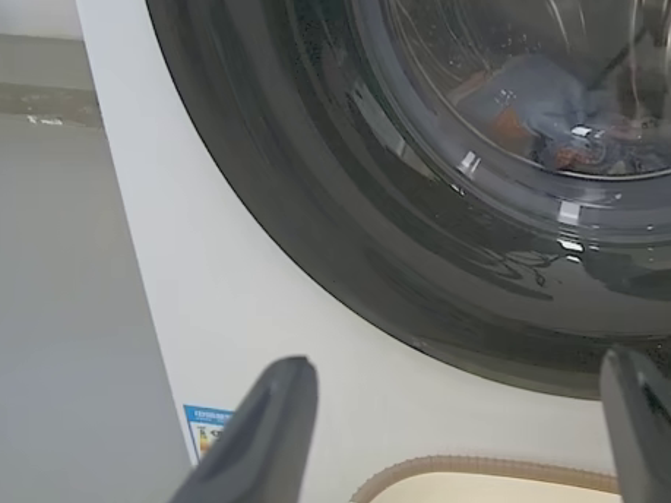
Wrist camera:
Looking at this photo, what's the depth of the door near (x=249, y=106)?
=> approximately 37.1 cm
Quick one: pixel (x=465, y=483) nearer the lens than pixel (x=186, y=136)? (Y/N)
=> N
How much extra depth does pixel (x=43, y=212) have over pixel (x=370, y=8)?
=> approximately 69.0 cm
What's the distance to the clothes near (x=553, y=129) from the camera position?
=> approximately 38.5 cm
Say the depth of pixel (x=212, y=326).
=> approximately 49.9 cm
